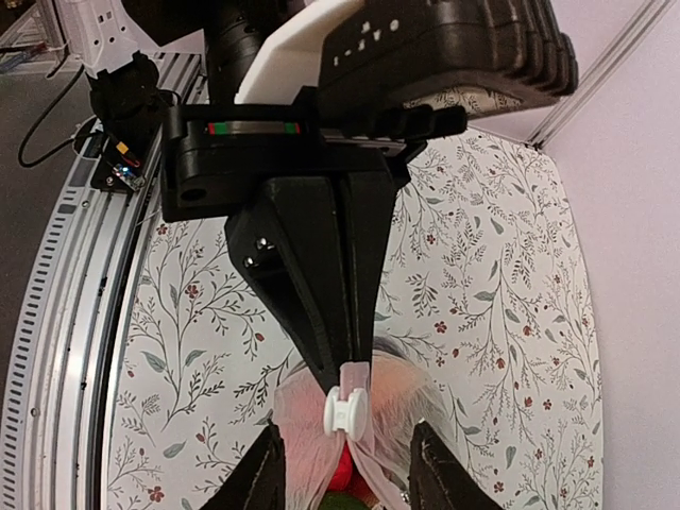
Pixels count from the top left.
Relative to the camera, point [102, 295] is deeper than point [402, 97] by 0.302 meters.
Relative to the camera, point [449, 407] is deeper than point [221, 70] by 0.271 meters.
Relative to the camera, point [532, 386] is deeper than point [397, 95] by 0.383 meters.
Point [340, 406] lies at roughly 0.097 meters from the camera.
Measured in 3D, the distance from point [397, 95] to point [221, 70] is 0.109 meters.
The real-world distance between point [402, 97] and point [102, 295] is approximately 0.430 meters.
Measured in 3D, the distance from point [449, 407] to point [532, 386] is 0.144 meters.
